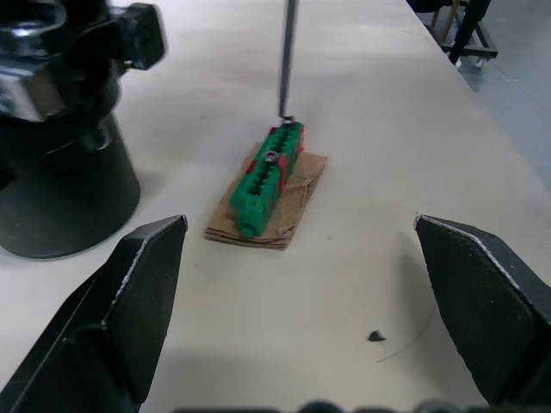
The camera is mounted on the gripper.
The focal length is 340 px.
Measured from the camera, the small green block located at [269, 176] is eleven centimetres away.
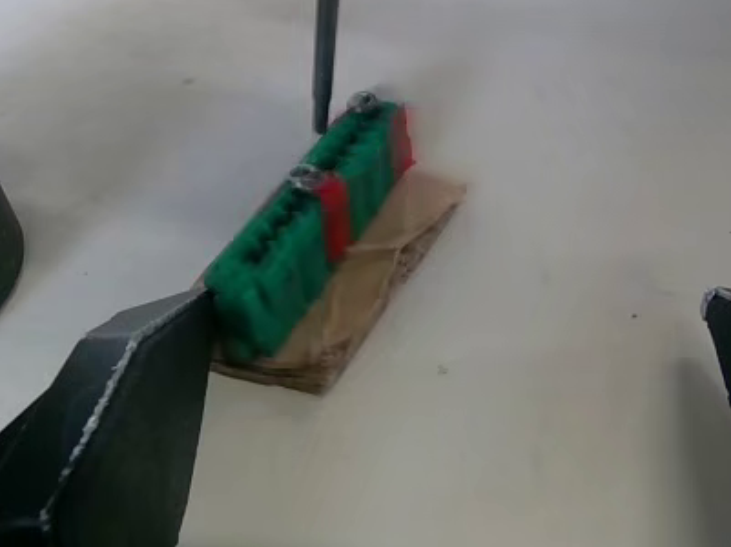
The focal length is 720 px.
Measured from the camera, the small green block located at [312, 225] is ten centimetres away.
